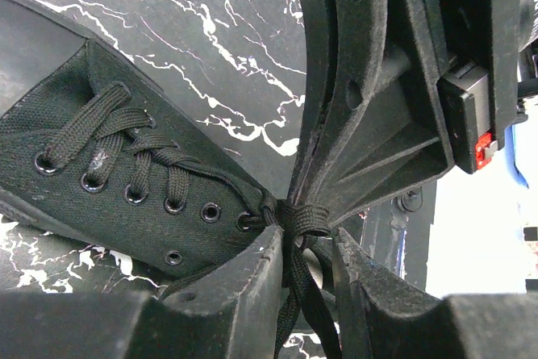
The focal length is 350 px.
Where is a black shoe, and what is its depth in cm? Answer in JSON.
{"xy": [102, 169], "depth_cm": 13.8}
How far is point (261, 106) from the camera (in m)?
0.265
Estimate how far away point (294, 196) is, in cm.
15.4
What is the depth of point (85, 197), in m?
0.138
